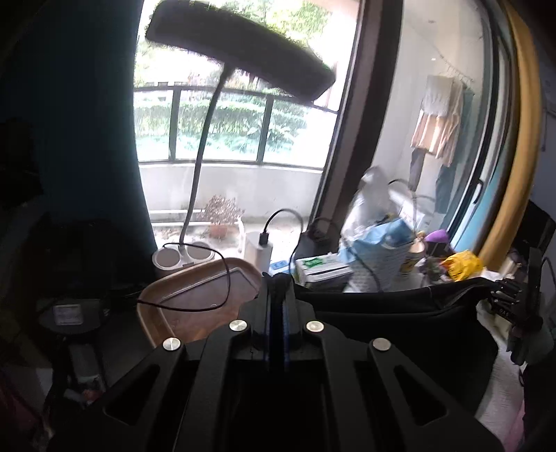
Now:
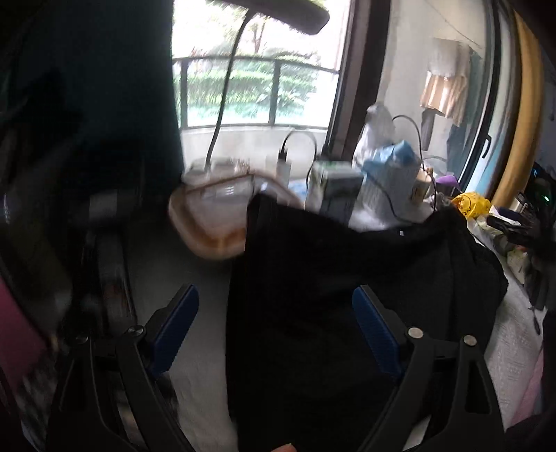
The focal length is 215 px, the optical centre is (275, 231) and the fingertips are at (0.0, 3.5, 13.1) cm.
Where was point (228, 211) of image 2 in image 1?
[201, 316]
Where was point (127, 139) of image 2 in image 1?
[93, 218]
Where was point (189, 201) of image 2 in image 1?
[161, 300]
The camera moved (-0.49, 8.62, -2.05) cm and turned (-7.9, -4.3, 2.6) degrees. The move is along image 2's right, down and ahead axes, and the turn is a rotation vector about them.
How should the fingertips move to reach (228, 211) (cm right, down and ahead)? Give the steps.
Match in image 1: (201, 316)
Lens distortion: too large to triangulate
Depth by eye ≈ 23.9 cm
Right of the camera ≈ -5.4 cm
Down from the camera ≈ -2.3 cm
From the fingertips = (right, down, depth) - fingertips = (-5.4, -2.3, 23.9) - (0.0, 3.5, 13.1) = (-5.4, -5.8, 10.8) cm
If I closed now, would that point be between the fingertips? no
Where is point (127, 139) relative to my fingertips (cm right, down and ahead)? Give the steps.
Match in image 1: (93, 218)
Lens distortion: too large to triangulate
Depth by eye ≈ 19.4 cm
Right of the camera ≈ -17.7 cm
Down from the camera ≈ -11.0 cm
From the fingertips = (right, down, depth) - fingertips = (-17.7, -11.0, 19.4) - (0.0, 3.5, 13.1) = (-17.7, -14.5, 6.3) cm
If I closed now, would that point be between the fingertips? no
